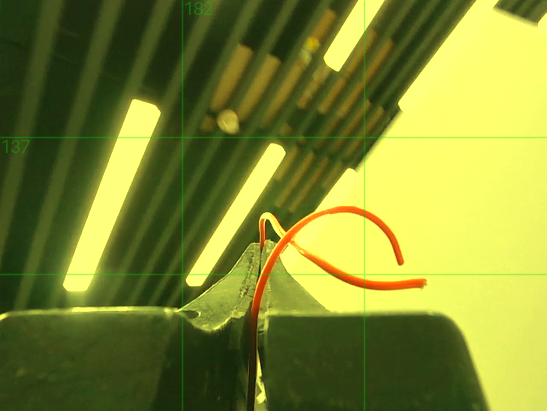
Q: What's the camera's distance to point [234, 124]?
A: The camera is 2.19 m from point [234, 124].
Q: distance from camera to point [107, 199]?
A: I'd say 1.99 m.
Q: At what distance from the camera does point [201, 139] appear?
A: Estimated at 2.22 m.
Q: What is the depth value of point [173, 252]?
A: The depth is 2.64 m.
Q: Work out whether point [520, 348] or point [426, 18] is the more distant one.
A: The farther one is point [426, 18].
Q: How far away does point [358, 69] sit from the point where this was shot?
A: It's roughly 2.52 m from the lens.
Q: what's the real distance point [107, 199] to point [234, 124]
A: Just about 0.91 m.
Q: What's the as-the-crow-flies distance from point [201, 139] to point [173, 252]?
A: 0.96 m
